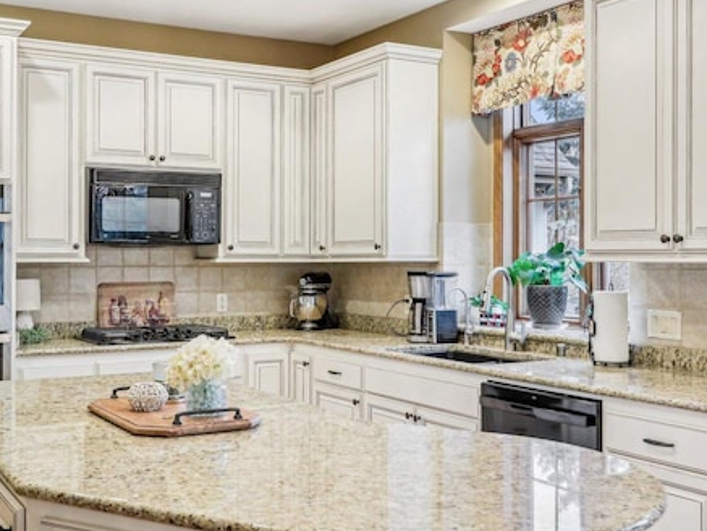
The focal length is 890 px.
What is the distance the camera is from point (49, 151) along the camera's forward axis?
439cm

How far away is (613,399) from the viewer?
2928mm

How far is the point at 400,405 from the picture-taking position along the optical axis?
3979 millimetres

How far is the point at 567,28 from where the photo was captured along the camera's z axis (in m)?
4.10

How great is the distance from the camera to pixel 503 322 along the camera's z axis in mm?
4378

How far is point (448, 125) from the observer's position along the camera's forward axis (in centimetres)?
467

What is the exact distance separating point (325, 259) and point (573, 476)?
3.36 meters

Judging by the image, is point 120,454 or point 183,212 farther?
point 183,212

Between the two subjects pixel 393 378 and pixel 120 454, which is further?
pixel 393 378

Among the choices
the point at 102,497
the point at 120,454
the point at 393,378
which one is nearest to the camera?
the point at 102,497

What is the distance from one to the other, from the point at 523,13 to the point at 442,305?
148cm

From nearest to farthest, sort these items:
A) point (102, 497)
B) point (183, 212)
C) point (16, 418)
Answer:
point (102, 497)
point (16, 418)
point (183, 212)

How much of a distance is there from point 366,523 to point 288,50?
4394 millimetres

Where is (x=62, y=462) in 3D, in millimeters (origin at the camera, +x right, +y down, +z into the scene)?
(-632, 427, 1913)

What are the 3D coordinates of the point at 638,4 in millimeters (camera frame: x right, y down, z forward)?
(1023, -940, 3218)

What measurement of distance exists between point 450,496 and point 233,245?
3.44 metres

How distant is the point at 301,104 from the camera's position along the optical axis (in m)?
5.17

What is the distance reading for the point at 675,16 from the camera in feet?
10.1

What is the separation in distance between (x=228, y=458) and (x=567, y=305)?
257cm

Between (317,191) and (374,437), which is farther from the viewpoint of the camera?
(317,191)

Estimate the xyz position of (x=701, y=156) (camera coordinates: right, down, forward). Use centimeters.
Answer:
(116, -36, 299)

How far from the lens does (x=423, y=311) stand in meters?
4.49

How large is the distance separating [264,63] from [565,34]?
201 cm
